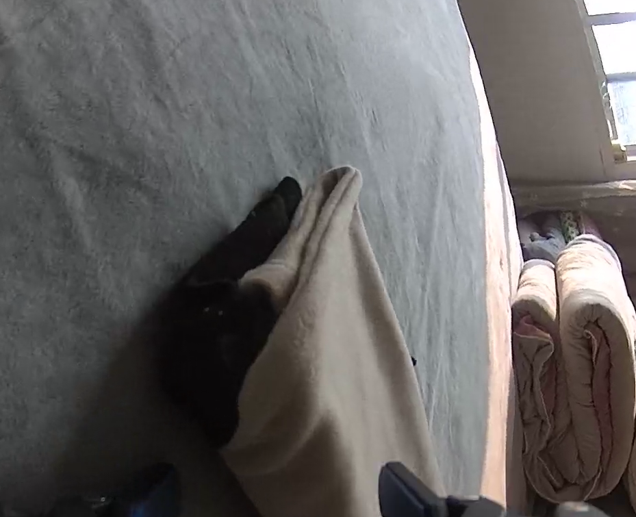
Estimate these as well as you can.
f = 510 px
Judging by eye, the spot at pixel (x=83, y=40) is 0.133 meters from the camera.
The camera is separated from the spot at pixel (x=422, y=197) by 0.457 meters.
The z-distance from the camera to the spot at pixel (x=532, y=494) is 1.065 meters.
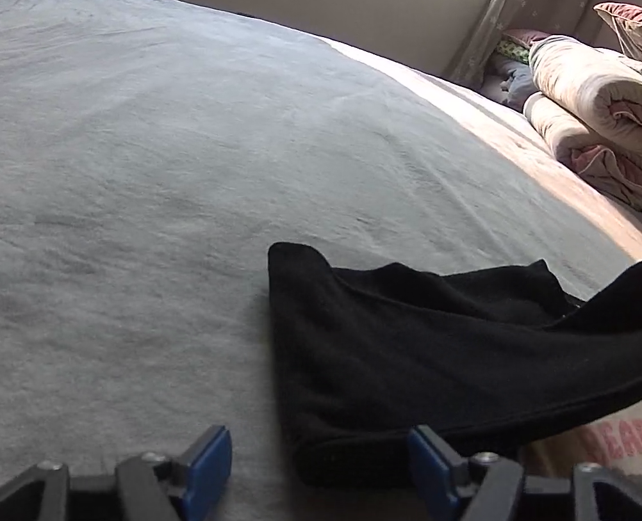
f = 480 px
Judging by eye, the spot at pixel (x=616, y=484) is 0.073 meters from the camera.
The camera is separated from the spot at pixel (x=314, y=331) by 0.207 meters.
The z-distance from the camera to the spot at pixel (x=635, y=74) is 0.834 meters.
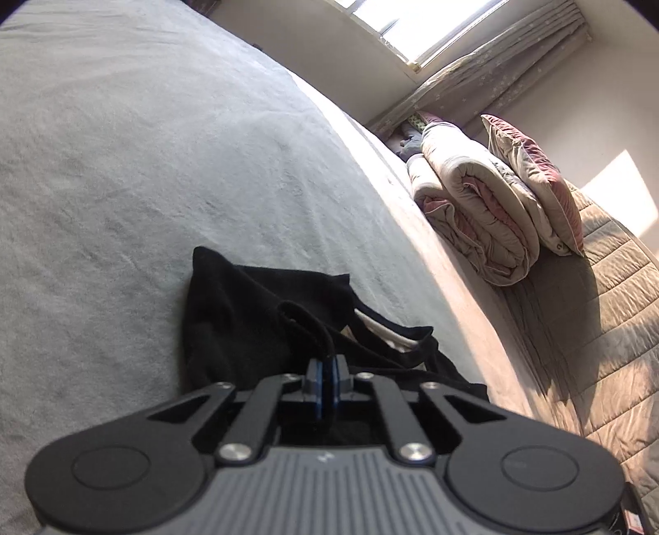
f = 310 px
Judging by eye, the spot at pixel (x=428, y=119) is 1.698 meters from the camera.
The camera is separated from the spot at pixel (x=222, y=345) by 0.174 meters.
The z-distance from the camera to the spot at pixel (x=231, y=228) is 0.261 meters.
